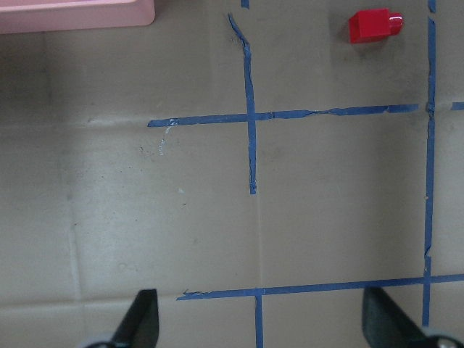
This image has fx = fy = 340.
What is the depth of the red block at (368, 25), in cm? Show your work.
Physical span ≈ 6.2 cm
Endpoints: (349, 28), (403, 21)
Span in pixels = √((403 - 349)² + (28 - 21)²) = 54 px
Distance = focal length · physical span / span in pixels = 340 · 6.2 / 54 = 39.0 cm
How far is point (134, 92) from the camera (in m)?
0.425
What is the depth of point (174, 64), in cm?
42.1
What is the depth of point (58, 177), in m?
0.439
